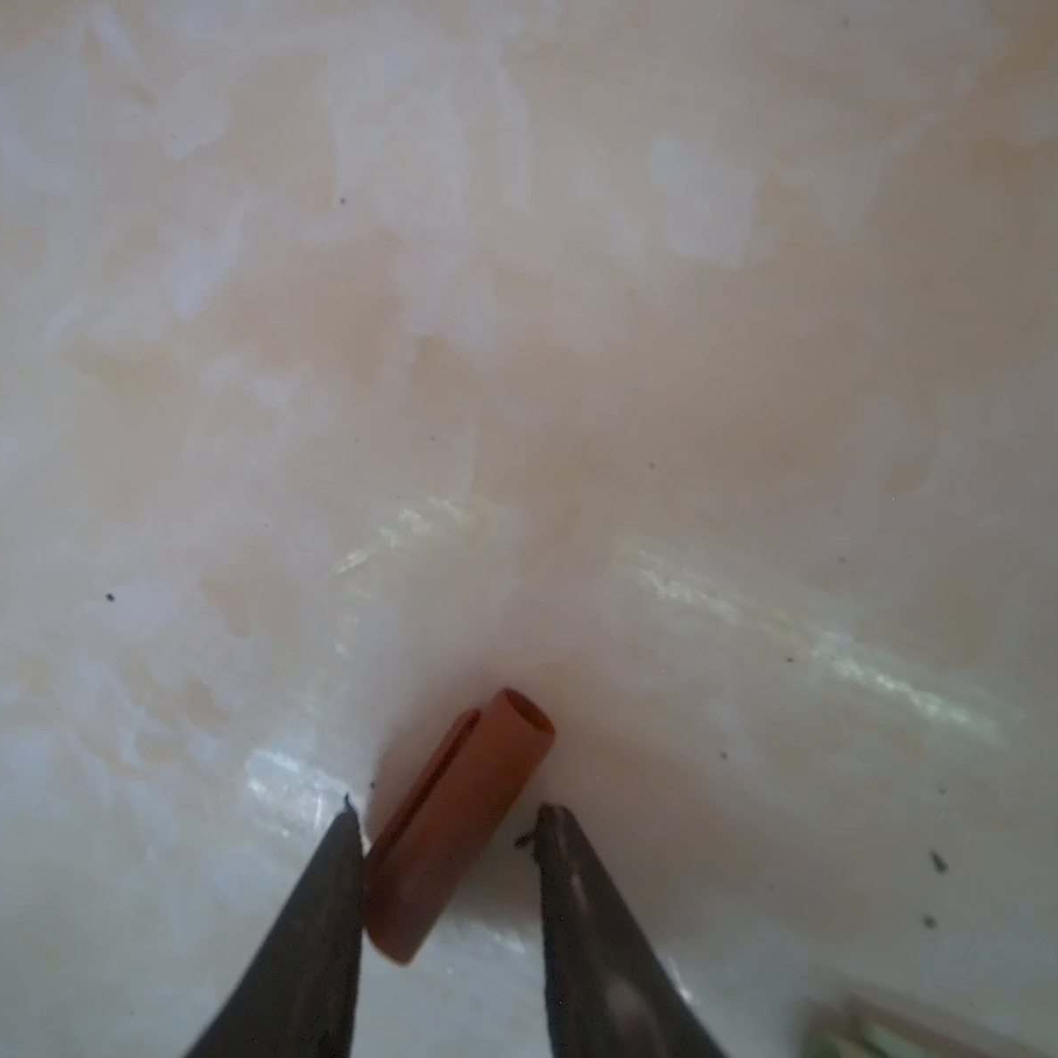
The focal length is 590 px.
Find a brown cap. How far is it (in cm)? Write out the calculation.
Pixel: (437, 831)
Edges: (407, 794), (486, 846)
Span in the image = √((486 − 407)² + (846 − 794)²) = 95 px
Real span ≈ 1.5 cm
Depth = focal length × real span ÷ span in the image = 590 × 1.5 ÷ 95 = 9.3 cm
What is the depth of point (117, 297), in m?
0.107
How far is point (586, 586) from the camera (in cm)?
9.6
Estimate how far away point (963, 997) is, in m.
0.089
